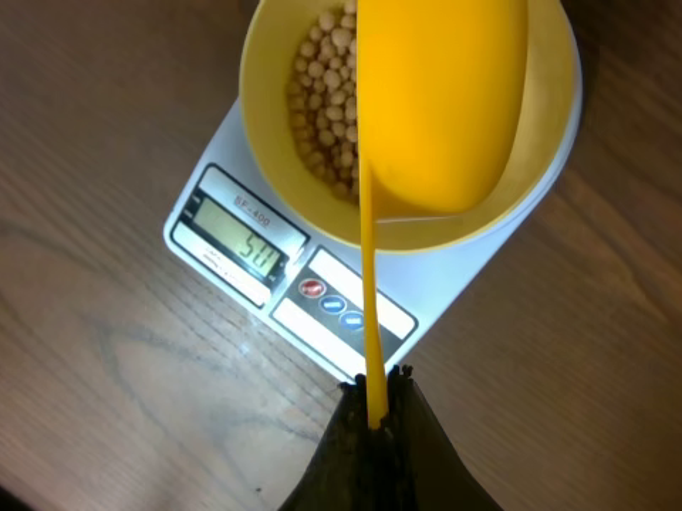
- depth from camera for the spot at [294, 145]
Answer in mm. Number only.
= 196
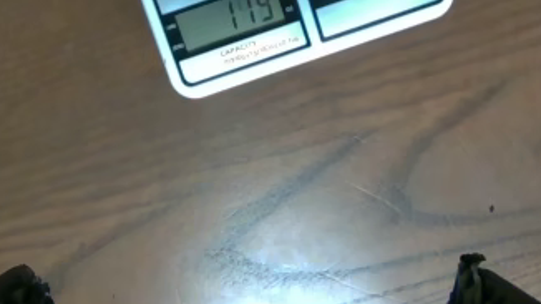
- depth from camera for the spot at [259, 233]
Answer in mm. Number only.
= 296
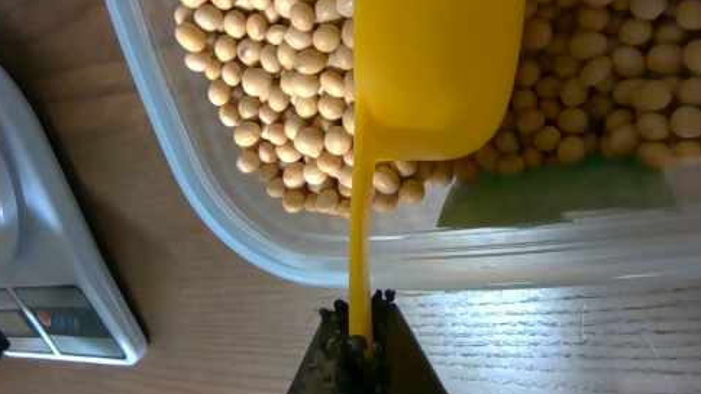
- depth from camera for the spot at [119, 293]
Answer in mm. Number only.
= 272
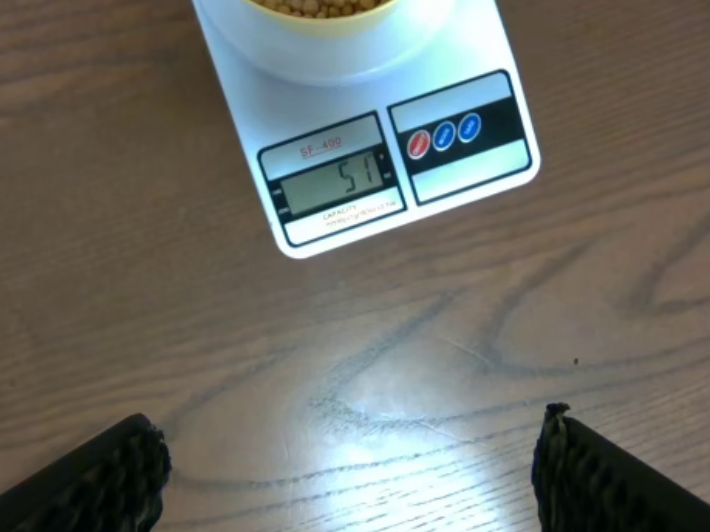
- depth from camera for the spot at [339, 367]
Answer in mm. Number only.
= 291
